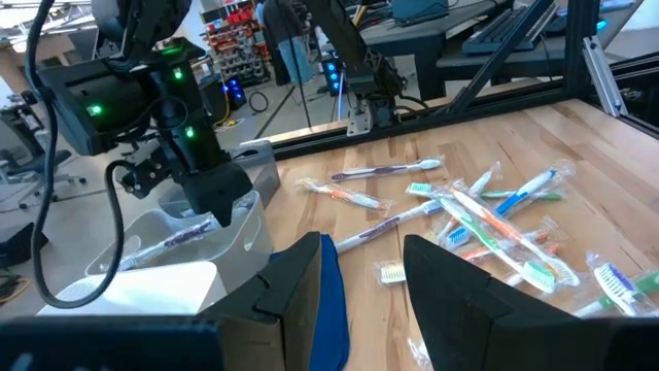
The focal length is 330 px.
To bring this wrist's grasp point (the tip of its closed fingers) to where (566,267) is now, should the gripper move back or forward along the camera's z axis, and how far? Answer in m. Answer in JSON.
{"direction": "forward", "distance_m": 0.187}

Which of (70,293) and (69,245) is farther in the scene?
(69,245)

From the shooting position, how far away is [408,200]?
19.10 inches

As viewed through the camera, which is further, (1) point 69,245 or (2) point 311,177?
(1) point 69,245

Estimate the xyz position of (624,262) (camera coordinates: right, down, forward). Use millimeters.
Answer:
(271, 68, 306)

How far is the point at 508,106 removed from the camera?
25.51 inches

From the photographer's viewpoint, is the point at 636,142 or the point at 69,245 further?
the point at 69,245

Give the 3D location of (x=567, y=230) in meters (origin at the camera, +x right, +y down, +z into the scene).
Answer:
(0.253, 0.045, 0.356)

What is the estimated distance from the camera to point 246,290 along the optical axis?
67mm

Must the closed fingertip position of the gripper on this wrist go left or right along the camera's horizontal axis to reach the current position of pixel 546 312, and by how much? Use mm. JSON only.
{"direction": "right", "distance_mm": 28}

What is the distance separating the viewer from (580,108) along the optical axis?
23.15 inches

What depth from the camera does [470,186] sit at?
474 mm

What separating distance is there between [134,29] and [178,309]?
0.287 metres

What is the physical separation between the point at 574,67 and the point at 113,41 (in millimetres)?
715

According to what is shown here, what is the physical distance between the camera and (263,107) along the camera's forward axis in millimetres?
4465

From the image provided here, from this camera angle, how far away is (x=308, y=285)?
0.080 m

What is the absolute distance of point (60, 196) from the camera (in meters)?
3.771

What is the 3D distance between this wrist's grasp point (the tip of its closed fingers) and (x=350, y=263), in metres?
0.302

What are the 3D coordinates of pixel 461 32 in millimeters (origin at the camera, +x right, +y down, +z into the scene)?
(382, -461, 978)

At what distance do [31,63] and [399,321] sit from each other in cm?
38.5

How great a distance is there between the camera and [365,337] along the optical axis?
31.1cm

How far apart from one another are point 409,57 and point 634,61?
1.604ft

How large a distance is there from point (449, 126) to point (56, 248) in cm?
330.5

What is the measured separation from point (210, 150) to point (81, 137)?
10.9cm

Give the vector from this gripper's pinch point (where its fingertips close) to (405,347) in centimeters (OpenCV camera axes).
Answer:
(5.4, 12.1, 18.2)

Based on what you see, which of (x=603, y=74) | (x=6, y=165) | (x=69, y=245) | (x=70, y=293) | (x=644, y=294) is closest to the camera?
(x=644, y=294)

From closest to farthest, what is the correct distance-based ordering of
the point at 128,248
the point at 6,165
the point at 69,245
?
the point at 128,248 < the point at 69,245 < the point at 6,165
